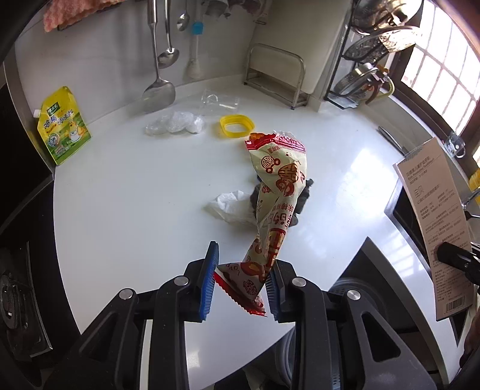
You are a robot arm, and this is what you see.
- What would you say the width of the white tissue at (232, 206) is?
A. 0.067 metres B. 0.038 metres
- A. 0.067 metres
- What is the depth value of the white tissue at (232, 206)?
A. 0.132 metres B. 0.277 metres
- B. 0.277 metres
